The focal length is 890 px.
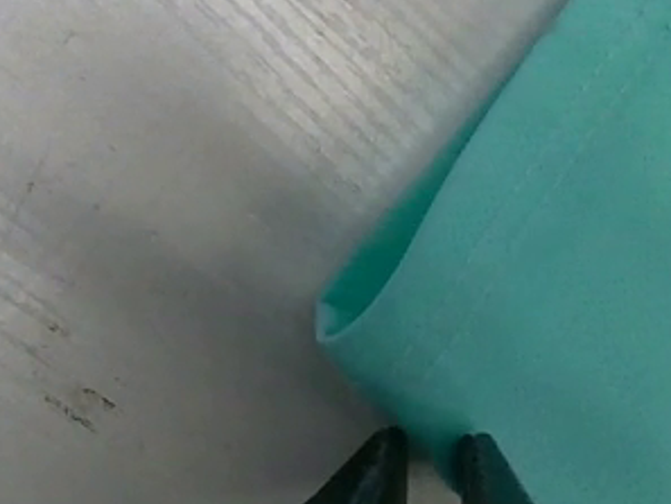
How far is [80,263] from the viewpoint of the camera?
0.443 ft

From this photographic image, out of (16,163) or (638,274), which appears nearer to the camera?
(16,163)

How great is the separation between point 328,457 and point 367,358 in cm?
1.9

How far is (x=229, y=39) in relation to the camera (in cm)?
13.3

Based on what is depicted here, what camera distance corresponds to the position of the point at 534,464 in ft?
0.507

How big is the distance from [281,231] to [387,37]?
3.3cm

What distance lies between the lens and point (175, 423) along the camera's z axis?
0.142 metres

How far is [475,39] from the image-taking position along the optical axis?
14.0 centimetres

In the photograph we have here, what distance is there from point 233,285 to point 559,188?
5.5cm

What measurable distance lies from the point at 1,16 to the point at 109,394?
5.4cm

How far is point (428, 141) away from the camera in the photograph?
0.463ft

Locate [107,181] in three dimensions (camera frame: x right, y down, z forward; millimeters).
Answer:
(-32, -10, 134)

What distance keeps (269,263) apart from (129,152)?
25 mm

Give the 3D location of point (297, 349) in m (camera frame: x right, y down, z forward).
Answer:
(-0.006, 0.016, 0.143)

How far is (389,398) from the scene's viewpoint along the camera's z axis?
14.6cm

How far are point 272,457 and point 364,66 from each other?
0.063m

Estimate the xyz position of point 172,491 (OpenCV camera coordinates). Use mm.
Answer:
(-26, 38, 143)

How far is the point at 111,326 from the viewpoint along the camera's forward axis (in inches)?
5.41

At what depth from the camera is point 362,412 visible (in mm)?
147

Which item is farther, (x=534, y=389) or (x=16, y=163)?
(x=534, y=389)
